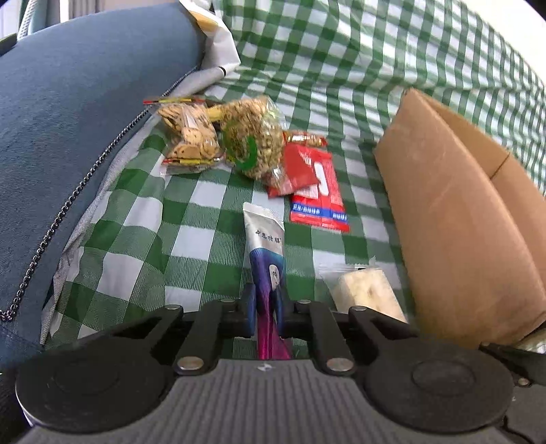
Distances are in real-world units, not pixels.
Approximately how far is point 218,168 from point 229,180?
2.4 centimetres

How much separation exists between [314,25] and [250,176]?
1.337ft

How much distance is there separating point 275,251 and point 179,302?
80mm

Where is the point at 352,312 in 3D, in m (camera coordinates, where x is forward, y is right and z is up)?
(0.092, 0.034, -0.033)

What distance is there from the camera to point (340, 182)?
31.5 centimetres

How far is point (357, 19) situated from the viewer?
1.299 feet

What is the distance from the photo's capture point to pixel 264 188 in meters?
0.270

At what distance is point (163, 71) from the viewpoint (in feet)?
0.919

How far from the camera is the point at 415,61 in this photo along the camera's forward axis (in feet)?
1.413

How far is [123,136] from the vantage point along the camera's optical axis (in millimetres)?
240

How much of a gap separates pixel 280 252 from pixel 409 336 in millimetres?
114

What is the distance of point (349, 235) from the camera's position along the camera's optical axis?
10.11 inches

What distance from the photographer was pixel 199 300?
17.9 centimetres

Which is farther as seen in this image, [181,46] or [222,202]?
[181,46]

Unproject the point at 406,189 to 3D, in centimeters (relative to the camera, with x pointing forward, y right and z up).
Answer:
(27.4, 17.0, 4.7)

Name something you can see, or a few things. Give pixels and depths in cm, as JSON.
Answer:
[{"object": "silver-and-purple sachet", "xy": [266, 253], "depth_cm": 16.3}, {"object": "zip", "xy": [71, 198], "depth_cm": 16.5}, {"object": "green checked cloth", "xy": [190, 245], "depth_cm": 20.7}]

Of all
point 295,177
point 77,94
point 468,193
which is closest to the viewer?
point 77,94

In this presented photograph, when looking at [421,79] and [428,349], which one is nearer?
[428,349]
